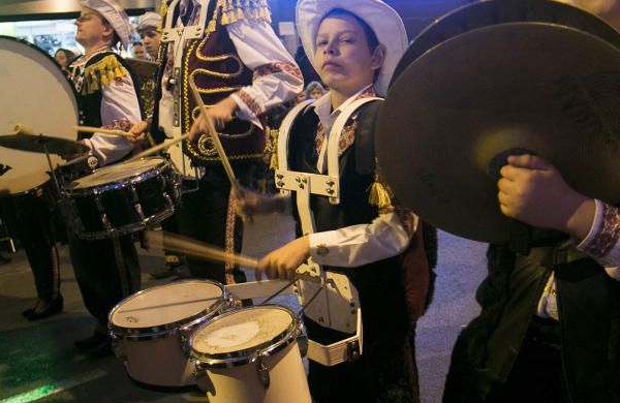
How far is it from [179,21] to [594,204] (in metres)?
2.89

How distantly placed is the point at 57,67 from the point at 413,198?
3.18m

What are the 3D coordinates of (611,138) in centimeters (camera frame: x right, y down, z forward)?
(48, -10, 101)

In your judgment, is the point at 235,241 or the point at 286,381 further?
the point at 235,241

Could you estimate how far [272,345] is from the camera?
1.91 metres

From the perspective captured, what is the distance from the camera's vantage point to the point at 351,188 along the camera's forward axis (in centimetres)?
188

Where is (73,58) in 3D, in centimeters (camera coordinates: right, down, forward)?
(-308, -187, 872)

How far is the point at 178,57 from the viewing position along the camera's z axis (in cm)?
338

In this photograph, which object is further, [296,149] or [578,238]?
[296,149]

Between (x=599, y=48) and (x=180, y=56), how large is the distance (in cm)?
272

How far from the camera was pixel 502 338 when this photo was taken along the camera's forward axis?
137cm

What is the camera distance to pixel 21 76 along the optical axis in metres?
3.68

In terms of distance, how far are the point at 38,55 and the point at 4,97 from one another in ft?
0.99

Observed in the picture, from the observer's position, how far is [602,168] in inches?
41.5

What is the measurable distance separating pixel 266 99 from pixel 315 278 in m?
1.45

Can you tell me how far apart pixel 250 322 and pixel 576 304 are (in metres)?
1.16

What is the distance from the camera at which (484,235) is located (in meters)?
1.19

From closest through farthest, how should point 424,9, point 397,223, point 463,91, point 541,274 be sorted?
point 463,91
point 541,274
point 397,223
point 424,9

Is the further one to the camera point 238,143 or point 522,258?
point 238,143

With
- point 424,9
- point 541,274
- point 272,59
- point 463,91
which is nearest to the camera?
point 463,91

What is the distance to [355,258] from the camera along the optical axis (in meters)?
1.77

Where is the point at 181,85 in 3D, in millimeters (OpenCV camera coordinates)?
(-650, -590, 3348)

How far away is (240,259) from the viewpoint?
2.15 metres
